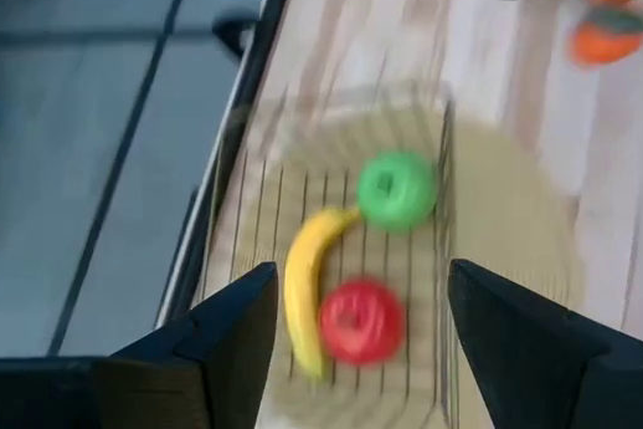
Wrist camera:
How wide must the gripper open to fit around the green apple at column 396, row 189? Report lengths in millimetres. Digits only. 75
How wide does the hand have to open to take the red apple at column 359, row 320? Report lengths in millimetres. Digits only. 77
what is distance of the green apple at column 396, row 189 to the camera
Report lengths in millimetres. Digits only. 374
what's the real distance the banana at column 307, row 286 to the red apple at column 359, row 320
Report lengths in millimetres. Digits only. 81
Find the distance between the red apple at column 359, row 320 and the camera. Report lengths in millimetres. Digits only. 352
